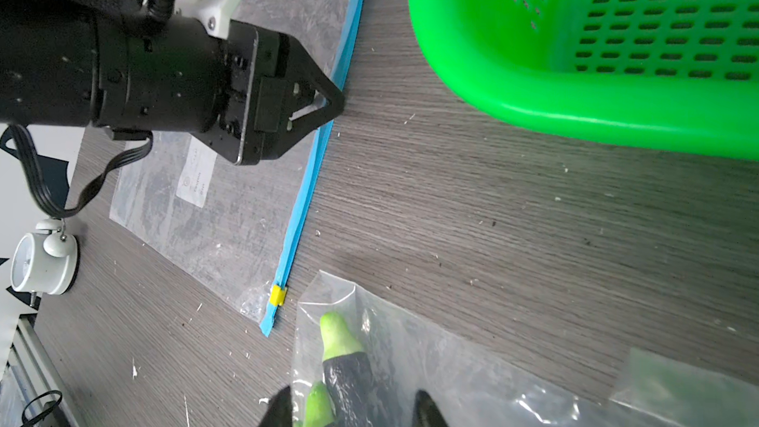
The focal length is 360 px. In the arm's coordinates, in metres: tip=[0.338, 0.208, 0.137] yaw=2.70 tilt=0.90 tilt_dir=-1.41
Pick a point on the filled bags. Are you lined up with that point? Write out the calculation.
Filled bags: pixel (476, 407)
Spot straight below the gripper: (359, 407)
Gap right in the image ≈ -0.009 m, after correcting for the viewing angle (in raw pixels, the point is right of the landing spot)
Gap up in the image ≈ -0.025 m
Image right, in the arm's axes = (cos(yaw), sin(yaw)) = (cos(2.70), sin(2.70)) = (-0.904, 0.427)
Image up, in the arm's axes = (-sin(yaw), cos(yaw)) = (-0.427, -0.904)
Move = gap right · image right + gap up · image up = -0.009 · (-0.904, 0.427) + (-0.025) · (-0.427, -0.904) = (0.019, 0.019) m
Target = tip + move = (0.338, 0.208) + (0.019, 0.019) = (0.357, 0.227) m
Length of the move = √(0.019² + 0.019²) = 0.027 m
Lined up (within 0.02 m)? 0.027 ≥ 0.02, so no
